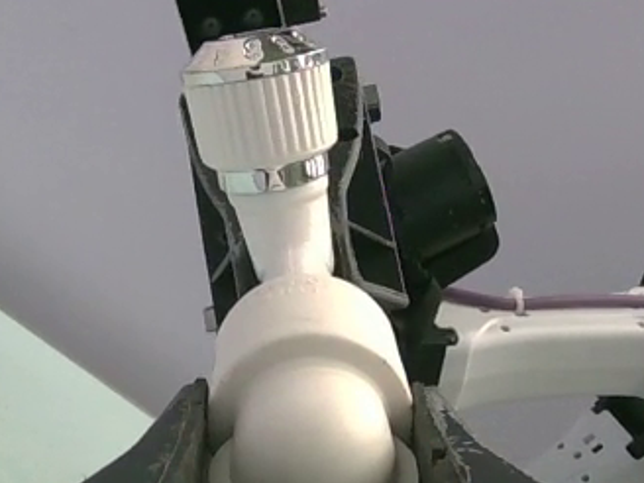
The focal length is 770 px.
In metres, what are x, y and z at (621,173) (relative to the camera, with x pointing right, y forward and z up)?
(0.304, 0.782, 0.068)

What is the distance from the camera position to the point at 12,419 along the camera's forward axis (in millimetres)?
685

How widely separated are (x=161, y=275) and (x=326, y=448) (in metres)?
0.770

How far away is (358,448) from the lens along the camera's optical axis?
116 millimetres

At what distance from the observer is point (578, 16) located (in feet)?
2.498

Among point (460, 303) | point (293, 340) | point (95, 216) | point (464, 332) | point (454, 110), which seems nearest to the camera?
point (293, 340)

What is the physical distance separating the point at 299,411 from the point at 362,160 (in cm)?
20.5

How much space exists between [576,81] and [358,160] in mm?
533

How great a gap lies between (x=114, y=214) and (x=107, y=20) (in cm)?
20.5

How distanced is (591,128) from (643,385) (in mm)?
376

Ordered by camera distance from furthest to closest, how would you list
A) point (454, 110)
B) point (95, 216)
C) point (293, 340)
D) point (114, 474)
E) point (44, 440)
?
point (95, 216), point (454, 110), point (44, 440), point (293, 340), point (114, 474)

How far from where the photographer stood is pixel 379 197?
31.1 centimetres

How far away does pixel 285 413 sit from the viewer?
0.388 feet

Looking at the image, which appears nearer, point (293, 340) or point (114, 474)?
point (114, 474)

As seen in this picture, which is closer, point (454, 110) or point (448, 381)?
point (448, 381)

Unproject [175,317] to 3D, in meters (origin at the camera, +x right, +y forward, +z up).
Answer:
(-0.166, 0.869, -0.087)

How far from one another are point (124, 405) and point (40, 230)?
0.226 metres

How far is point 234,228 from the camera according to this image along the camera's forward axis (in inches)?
9.51

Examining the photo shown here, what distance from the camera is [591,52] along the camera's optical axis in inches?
30.15

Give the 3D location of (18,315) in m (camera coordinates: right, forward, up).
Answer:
(-0.355, 0.893, -0.087)

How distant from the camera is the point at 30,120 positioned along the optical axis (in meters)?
0.857

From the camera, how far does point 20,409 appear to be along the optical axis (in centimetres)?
70.2

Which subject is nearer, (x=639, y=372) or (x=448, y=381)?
(x=448, y=381)
